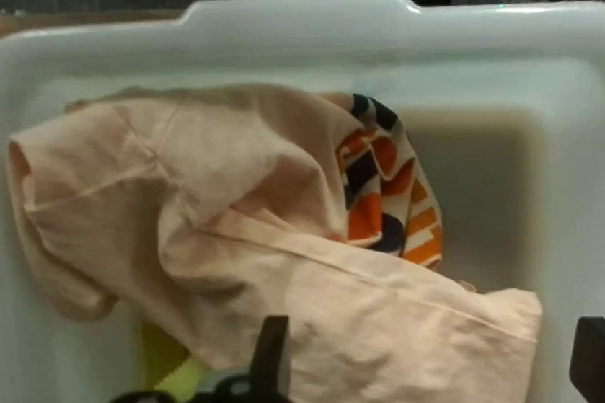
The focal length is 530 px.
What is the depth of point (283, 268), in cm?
22.8
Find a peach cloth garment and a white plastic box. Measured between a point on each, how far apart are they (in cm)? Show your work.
Peach cloth garment: pixel (179, 184), depth ≈ 20.5 cm
White plastic box: pixel (535, 91), depth ≈ 24.9 cm
Difference in the image plane ≈ 16.3 cm
Depth difference = 24.9 − 20.5 = 4.4 cm
Straight-line distance = √(difference in the image plane² + depth difference²) = √(16.3² + 4.4²) = 16.9 cm
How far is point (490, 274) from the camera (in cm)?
28.4
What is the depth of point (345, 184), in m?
0.25
